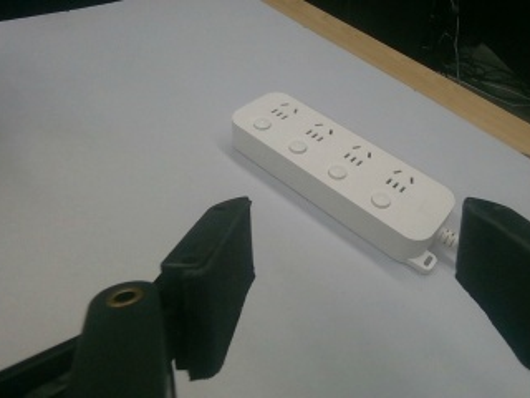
1. wondering how long the power strip is
Around 19.9 cm, longest side.
2. What's the distance to the power strip from the camera position?
Roughly 27.5 cm from the viewpoint.
